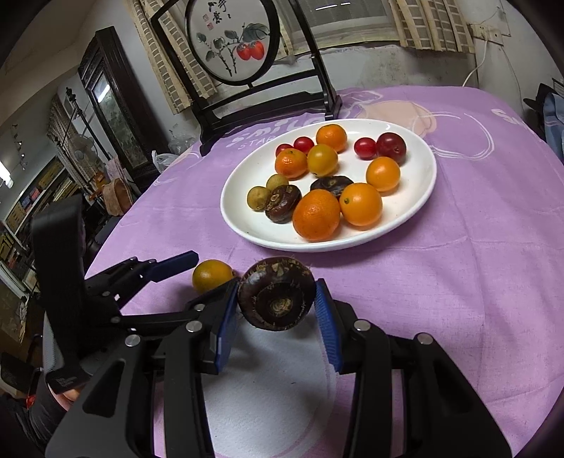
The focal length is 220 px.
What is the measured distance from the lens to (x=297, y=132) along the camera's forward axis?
1.076ft

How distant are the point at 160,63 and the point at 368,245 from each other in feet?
4.32

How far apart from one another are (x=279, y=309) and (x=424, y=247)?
13.5cm

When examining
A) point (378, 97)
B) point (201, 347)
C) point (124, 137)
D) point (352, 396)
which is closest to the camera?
point (201, 347)

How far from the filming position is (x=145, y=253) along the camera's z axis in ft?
1.01

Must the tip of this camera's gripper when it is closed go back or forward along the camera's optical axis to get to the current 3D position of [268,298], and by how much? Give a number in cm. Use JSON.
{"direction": "back", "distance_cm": 2.5}

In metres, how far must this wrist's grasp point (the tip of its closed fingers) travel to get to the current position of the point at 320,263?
0.07

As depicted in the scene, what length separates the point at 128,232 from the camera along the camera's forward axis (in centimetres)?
37.9

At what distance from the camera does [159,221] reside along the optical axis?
35.6cm

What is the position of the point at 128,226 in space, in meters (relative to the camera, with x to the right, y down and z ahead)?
(-0.336, -0.009, 0.398)

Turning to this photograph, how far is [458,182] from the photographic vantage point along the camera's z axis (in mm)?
174

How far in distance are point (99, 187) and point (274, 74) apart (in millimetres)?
2400

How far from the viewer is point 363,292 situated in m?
0.15

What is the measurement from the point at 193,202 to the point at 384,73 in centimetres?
99.0

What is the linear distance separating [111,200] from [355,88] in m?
2.05

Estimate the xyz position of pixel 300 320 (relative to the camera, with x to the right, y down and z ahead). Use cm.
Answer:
(1.1, 4.9, 11.2)

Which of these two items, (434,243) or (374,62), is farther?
(374,62)

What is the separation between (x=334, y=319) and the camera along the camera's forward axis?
83mm

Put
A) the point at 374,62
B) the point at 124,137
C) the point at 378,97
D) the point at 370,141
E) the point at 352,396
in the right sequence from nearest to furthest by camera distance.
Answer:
the point at 352,396
the point at 370,141
the point at 378,97
the point at 374,62
the point at 124,137

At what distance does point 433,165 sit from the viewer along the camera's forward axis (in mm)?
165

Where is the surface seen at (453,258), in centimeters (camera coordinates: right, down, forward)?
(14.2, 2.3, 13.5)

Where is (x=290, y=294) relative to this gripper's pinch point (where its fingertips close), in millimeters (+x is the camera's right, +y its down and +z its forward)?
(4, -5, -23)

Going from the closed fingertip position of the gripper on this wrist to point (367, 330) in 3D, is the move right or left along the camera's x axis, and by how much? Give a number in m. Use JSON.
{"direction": "right", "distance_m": 0.033}

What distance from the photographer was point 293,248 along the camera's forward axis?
0.16 metres

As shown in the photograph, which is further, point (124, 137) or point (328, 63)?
point (124, 137)

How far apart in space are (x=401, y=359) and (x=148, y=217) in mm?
457

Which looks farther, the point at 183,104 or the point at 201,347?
the point at 183,104
